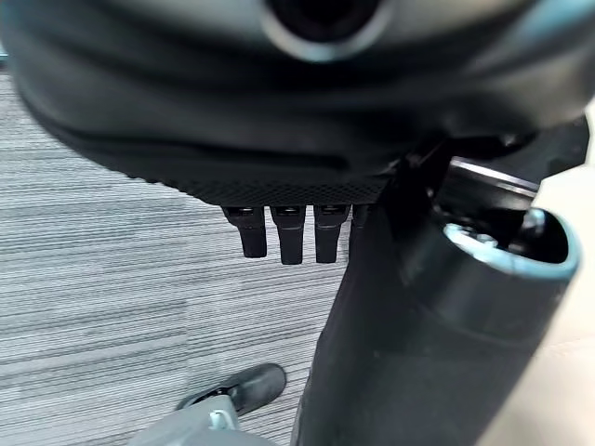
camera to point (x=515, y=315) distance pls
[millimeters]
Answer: Maybe 61 mm.
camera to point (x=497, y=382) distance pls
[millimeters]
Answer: Maybe 71 mm.
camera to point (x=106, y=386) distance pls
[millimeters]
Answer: Maybe 491 mm.
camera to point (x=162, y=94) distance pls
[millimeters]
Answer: Maybe 52 mm.
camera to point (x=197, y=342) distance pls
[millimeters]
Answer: Maybe 534 mm.
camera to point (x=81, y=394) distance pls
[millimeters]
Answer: Maybe 481 mm.
